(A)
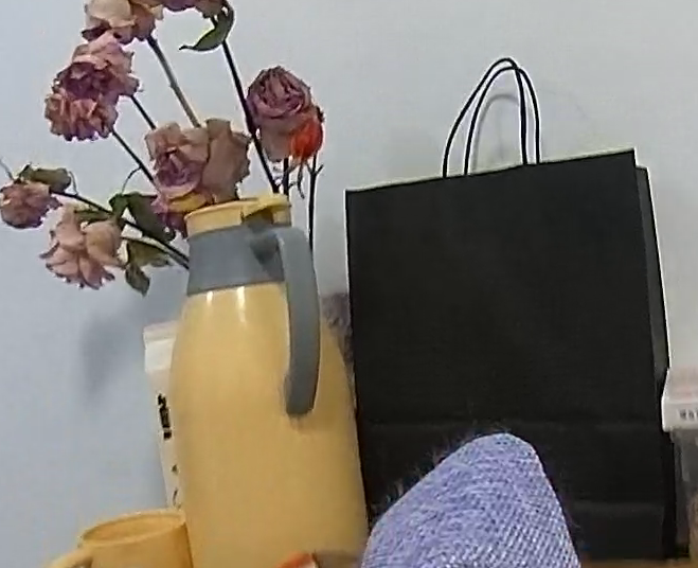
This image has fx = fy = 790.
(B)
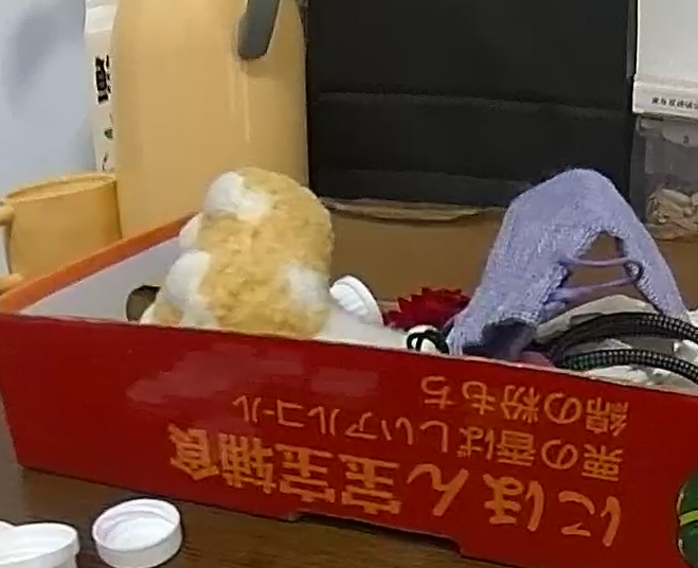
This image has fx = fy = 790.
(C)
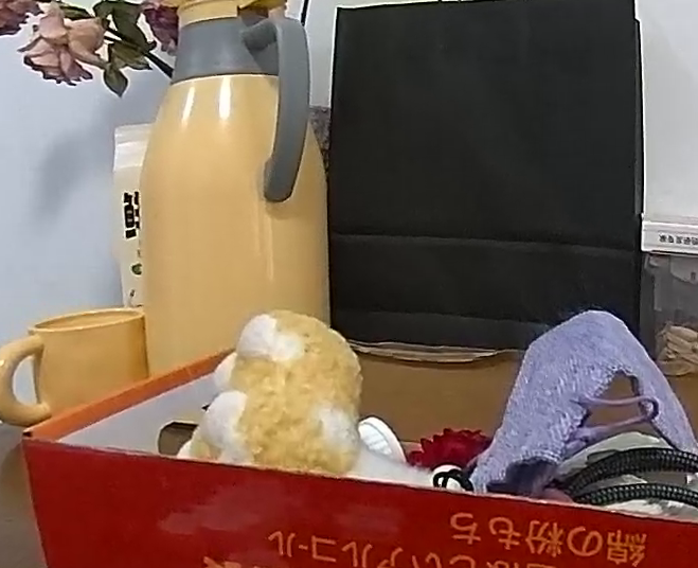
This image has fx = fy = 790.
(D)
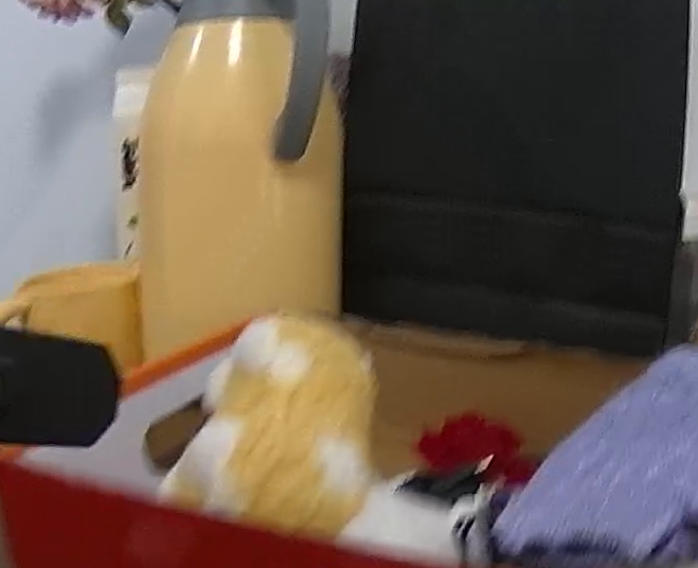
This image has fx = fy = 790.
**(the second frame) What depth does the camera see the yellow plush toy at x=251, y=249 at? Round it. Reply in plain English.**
Looks like 27 centimeters.

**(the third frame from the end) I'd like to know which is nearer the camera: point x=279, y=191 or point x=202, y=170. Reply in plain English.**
Point x=279, y=191 is nearer.

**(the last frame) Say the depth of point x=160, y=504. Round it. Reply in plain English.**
Depth: 22 centimeters.

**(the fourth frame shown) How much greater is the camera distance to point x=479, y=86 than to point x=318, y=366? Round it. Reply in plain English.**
Point x=479, y=86 sits 31 centimeters further back.

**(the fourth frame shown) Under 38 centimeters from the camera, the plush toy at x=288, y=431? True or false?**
True

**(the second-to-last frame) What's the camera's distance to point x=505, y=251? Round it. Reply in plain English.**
I'd say 61 centimeters.

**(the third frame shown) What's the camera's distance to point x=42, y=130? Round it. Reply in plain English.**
It's about 94 centimeters away.

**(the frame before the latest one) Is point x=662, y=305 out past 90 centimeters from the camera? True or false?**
False

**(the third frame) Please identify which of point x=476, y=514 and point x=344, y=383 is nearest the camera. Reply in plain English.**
Closer: point x=476, y=514

